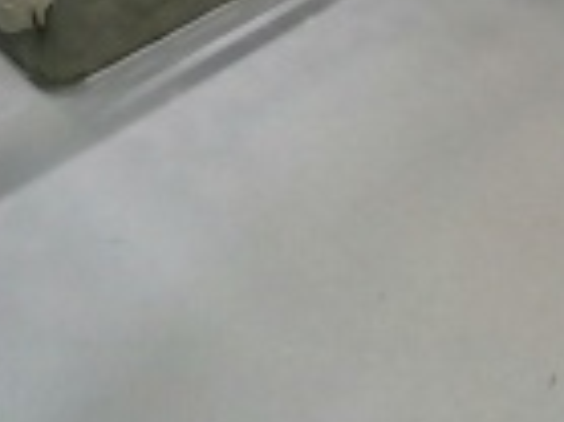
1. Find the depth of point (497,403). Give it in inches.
About 9.5 inches
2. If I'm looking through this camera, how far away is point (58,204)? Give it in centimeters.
About 25.2 centimeters
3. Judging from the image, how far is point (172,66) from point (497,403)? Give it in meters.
About 0.147 meters
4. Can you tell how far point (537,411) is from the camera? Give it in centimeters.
About 24.2 centimeters
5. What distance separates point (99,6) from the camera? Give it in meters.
About 0.262 meters
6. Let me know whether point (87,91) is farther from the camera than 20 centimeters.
Yes
